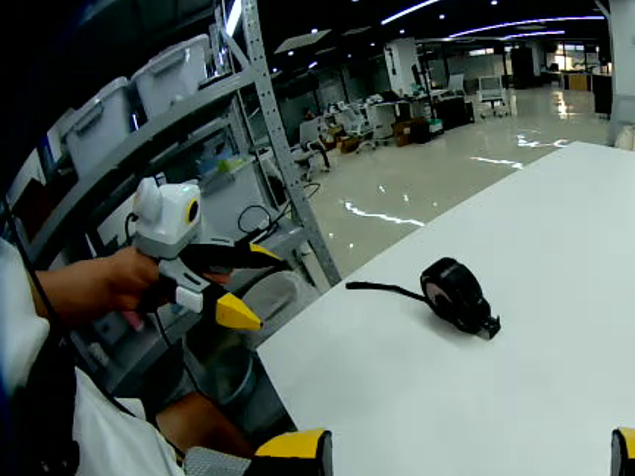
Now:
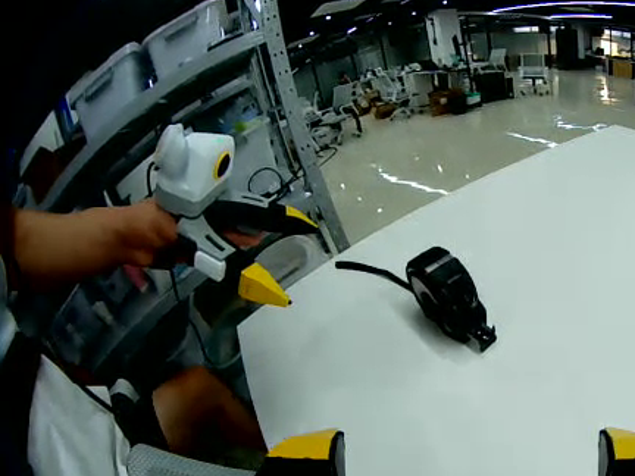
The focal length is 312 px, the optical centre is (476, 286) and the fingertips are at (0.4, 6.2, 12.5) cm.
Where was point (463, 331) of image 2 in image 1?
[475, 323]
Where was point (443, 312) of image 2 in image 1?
[456, 309]
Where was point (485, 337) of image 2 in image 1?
[492, 326]
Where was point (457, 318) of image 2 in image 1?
[468, 313]
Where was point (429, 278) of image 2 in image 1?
[444, 282]
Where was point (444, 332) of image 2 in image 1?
[458, 327]
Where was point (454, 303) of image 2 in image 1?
[466, 300]
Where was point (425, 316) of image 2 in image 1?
[438, 317]
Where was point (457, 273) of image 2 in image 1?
[466, 276]
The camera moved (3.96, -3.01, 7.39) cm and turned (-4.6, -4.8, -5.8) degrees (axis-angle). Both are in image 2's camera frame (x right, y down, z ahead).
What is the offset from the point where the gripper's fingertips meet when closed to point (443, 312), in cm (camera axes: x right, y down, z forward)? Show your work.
Match in image 1: (456, 309)
Lens distortion: small
With the camera's turn undone = (456, 309) rotated by (4.6, 4.8, 5.8) degrees = (481, 283)
Shift in x = 481 - 443 = 38 px
Pixels from centre = 481 - 476 = 5 px
Depth = (focal length · move right - pixels from centre · move ahead) / shift = (312 · 3.96 - 5 · 7.39) / 38 = (1235.52 - 36.95) / 38 = 1198.57 / 38 = 31.5 cm
Right of the camera = (x - centre x) · depth / focal length = (443 - 476) · 31.5 / 312 = -3.3 cm
Down from the camera = (y - centre y) · depth / focal length = (312 - 286) · 31.5 / 312 = 2.6 cm
Offset = (right, down, depth) - fingertips = (-3.3, 2.6, 31.5) - (0.4, 6.2, 12.5) = (-3.7, -3.6, 19.0) cm
Between the fingers? no
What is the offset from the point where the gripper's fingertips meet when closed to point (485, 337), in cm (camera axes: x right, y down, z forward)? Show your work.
Match in image 1: (492, 326)
Lens distortion: small
With the camera's turn undone = (492, 326) rotated by (4.6, 4.8, 5.8) degrees = (515, 304)
Shift in y = 304 - 337 = -33 px
Pixels from centre = 304 - 286 = 18 px
Depth = (focal length · move down - pixels from centre · move ahead) / shift = (312 · (-3.01) - 18 · 7.39) / (-33) = (-939.12 - 133.02) / (-33) = -1072.14 / (-33) = 32.5 cm
Right of the camera = (x - centre x) · depth / focal length = (485 - 476) · 32.5 / 312 = 0.9 cm
Down from the camera = (y - centre y) · depth / focal length = (337 - 286) · 32.5 / 312 = 5.3 cm
Offset = (right, down, depth) - fingertips = (0.9, 5.3, 32.5) - (0.4, 6.2, 12.5) = (0.5, -0.9, 20.0) cm
Between the fingers? no
